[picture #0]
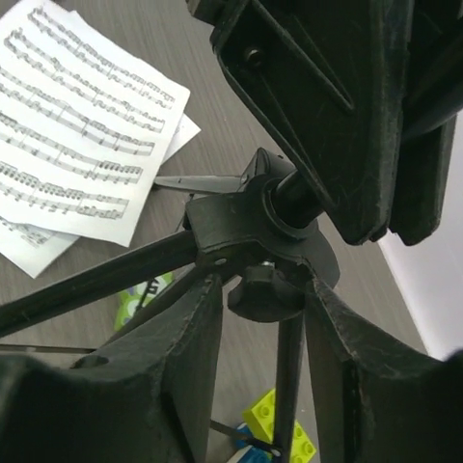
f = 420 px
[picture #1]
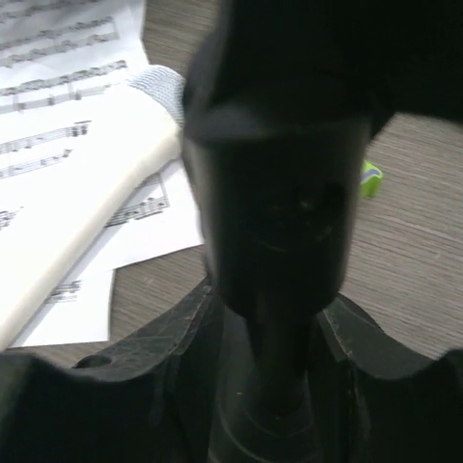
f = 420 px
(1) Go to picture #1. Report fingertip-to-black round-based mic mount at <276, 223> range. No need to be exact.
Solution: About 0.08m from the black round-based mic mount at <276, 223>.
